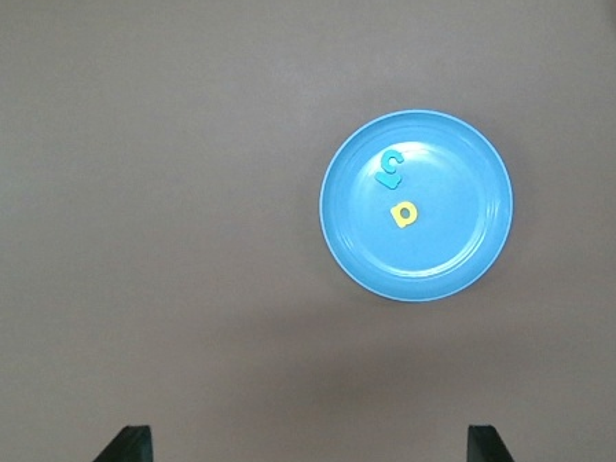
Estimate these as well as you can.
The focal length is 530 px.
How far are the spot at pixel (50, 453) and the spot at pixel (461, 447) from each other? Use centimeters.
48.0 cm.
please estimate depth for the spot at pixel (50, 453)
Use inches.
25.3 in.
